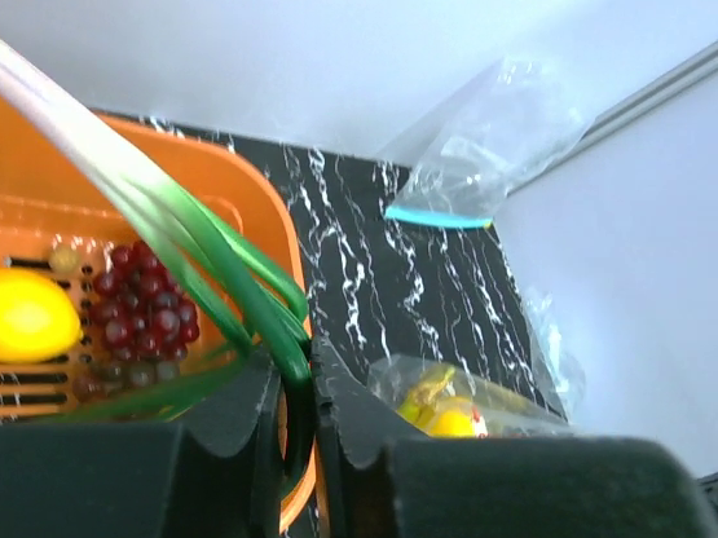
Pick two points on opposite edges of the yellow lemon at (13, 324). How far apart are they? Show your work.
Actual size: about 6.6 cm
Endpoints: (13, 268), (13, 362)
Size in pixels = 362 - 268 = 94 px
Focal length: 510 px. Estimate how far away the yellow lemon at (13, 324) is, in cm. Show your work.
Depth = focal length * actual size / size in pixels = 510 * 6.6 / 94 = 35.8 cm
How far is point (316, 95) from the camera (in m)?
0.595
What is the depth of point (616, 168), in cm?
79.8
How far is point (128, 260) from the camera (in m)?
0.421
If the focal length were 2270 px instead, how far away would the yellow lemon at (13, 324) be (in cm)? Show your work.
Depth = focal length * actual size / size in pixels = 2270 * 6.6 / 94 = 159.4 cm
